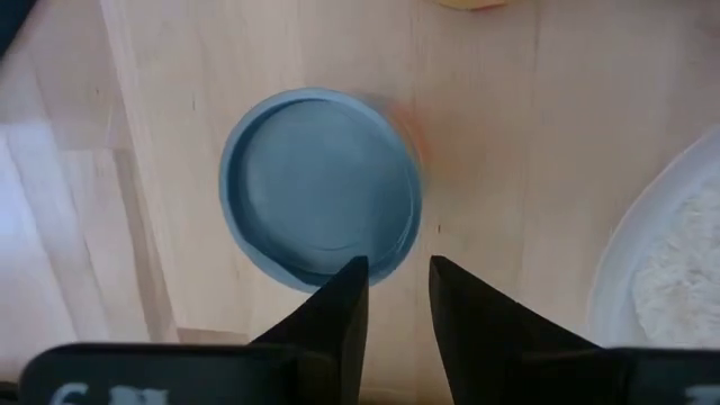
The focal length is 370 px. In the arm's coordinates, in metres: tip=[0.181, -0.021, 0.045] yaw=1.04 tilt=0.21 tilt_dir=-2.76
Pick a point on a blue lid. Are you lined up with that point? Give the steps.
Blue lid: pixel (321, 197)
Going straight down, the gripper lands at: (399, 258)
Error right in the picture ~ -0.026 m
Error up in the picture ~ 0.019 m
Picture right, in the arm's axes = (cos(yaw), sin(yaw)) = (cos(1.04), sin(1.04)) = (0.506, 0.862)
Picture up, in the arm's axes = (-sin(yaw), cos(yaw)) = (-0.862, 0.506)
Move = error right * picture right + error up * picture up = -0.026 * (0.506, 0.862) + 0.019 * (-0.862, 0.506) = (-0.030, -0.013) m
Target = tip + move = (0.181, -0.021) + (-0.030, -0.013) = (0.151, -0.034) m
Distance to move = sqrt((-0.030)**2 + (-0.013)**2) = 0.033 m
Lined up (within 0.02 m)? 0.033 >= 0.02, so no
